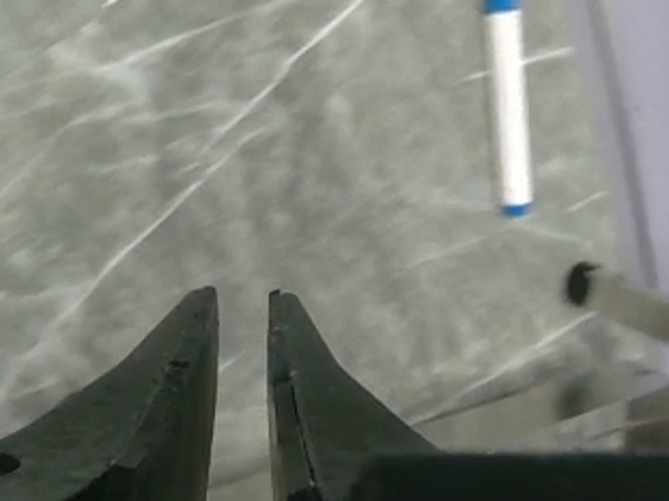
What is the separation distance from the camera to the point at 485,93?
36.8 cm

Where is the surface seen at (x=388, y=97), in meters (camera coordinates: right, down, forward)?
(0.021, -0.061, 0.336)

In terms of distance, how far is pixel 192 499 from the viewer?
0.381 ft

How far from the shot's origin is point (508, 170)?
15.05 inches

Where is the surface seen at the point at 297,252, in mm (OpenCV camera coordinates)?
(-15, 1, 329)

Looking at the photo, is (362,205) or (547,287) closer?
(362,205)

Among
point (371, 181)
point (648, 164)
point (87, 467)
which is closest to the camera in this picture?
point (87, 467)

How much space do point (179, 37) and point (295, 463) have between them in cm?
22.2

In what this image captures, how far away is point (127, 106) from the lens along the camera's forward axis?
271 mm

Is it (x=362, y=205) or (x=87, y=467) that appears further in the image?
(x=362, y=205)

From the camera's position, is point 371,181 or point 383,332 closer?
point 371,181

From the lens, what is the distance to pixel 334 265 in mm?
342

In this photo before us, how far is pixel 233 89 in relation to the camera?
0.961 feet

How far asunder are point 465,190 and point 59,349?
18.8 cm

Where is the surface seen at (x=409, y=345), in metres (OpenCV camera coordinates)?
(0.033, 0.041, 0.380)

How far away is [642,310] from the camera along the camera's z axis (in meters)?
0.411

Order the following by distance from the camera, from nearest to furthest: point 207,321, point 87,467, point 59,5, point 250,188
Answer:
point 87,467 → point 207,321 → point 59,5 → point 250,188

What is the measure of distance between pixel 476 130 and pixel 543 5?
0.064 metres

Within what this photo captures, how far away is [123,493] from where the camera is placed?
68mm

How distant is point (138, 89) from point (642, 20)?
0.268 meters

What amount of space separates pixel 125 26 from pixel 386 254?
14.8cm

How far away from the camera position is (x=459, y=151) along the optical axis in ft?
1.207

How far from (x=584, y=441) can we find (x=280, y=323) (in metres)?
0.318
